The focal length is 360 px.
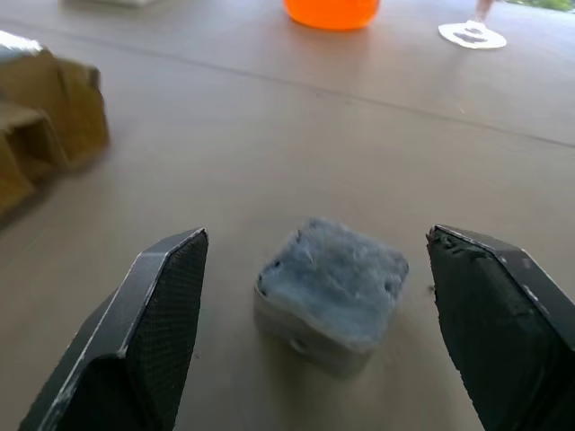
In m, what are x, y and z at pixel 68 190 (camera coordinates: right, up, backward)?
(-0.100, 0.011, -0.163)

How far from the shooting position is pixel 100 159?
0.18m

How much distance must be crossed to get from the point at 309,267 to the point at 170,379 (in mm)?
60

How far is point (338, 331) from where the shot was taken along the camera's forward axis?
101 mm

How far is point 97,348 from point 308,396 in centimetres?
7.0

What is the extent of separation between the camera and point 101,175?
173 mm

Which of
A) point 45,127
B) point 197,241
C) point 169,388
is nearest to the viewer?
point 169,388

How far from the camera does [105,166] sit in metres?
0.18

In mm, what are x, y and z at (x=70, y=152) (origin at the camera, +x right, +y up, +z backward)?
(-101, 30, -167)

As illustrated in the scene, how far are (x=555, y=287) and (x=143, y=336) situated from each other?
7.4 cm

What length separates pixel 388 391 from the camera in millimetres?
105

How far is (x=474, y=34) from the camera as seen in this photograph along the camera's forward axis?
369mm

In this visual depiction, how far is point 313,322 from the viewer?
4.09 inches

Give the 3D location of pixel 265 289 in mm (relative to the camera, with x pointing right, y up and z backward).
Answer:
(-5, -23, -111)

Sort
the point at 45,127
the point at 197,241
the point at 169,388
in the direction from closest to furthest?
the point at 169,388 → the point at 197,241 → the point at 45,127

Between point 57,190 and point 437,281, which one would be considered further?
point 57,190

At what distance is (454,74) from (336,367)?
0.30 meters

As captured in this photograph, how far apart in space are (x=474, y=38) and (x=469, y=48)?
0.048 feet

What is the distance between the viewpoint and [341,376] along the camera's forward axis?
11.0 cm

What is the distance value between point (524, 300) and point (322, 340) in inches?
2.25

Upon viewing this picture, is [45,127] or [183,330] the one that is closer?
[183,330]

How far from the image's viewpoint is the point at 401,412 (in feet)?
0.33

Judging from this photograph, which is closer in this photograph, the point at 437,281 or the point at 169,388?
the point at 169,388
